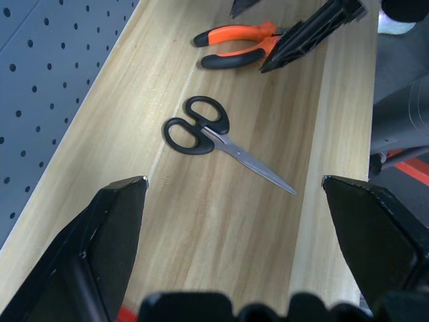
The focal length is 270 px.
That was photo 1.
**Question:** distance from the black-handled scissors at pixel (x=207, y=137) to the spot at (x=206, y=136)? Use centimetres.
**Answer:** 0.4 cm

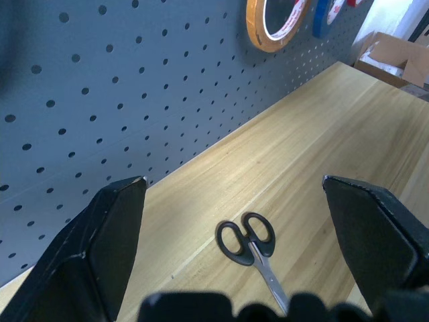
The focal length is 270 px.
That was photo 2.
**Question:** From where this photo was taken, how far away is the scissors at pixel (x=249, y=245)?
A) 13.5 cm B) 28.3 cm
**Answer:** B

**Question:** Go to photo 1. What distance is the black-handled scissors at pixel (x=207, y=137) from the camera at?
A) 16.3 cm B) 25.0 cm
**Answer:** B

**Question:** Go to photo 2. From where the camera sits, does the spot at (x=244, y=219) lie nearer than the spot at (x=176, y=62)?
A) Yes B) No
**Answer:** B

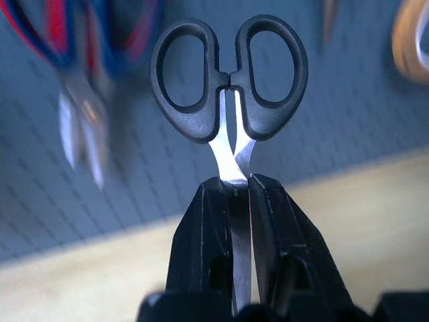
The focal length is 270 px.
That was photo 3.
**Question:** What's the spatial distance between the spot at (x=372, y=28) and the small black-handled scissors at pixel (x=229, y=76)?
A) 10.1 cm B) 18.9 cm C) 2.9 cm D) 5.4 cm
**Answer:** B

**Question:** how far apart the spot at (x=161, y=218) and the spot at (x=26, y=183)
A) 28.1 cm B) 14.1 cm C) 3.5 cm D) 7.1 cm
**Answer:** B

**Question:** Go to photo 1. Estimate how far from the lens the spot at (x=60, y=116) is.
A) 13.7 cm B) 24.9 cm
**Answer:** B

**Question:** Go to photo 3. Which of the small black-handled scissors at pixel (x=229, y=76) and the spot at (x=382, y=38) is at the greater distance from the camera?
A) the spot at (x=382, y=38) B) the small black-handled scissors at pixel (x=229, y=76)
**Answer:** A

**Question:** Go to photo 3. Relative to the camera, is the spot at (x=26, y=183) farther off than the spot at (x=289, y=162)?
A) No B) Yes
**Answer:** A

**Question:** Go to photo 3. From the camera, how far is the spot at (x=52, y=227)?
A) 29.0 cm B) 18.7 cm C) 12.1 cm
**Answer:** A

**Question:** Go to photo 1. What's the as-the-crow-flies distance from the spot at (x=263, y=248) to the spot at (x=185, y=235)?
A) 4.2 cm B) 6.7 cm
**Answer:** B

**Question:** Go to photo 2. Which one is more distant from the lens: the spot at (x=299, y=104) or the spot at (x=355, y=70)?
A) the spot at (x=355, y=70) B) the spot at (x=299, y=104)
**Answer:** A

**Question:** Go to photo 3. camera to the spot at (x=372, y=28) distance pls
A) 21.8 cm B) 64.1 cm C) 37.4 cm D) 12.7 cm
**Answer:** A

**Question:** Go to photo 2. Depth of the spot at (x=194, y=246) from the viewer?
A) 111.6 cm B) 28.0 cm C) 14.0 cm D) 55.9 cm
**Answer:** B

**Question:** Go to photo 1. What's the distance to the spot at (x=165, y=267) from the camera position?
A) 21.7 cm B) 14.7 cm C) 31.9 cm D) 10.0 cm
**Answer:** A

